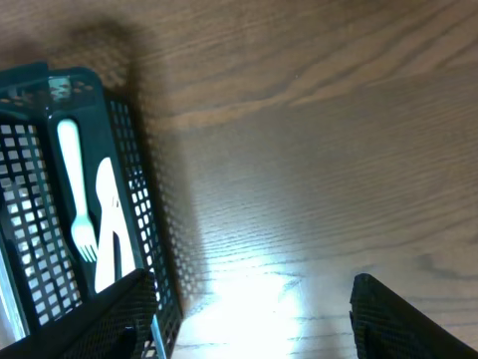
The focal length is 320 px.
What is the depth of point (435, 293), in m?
0.338
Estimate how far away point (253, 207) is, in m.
0.345
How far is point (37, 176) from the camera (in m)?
0.326
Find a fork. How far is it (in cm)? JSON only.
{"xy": [82, 230], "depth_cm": 34.9}
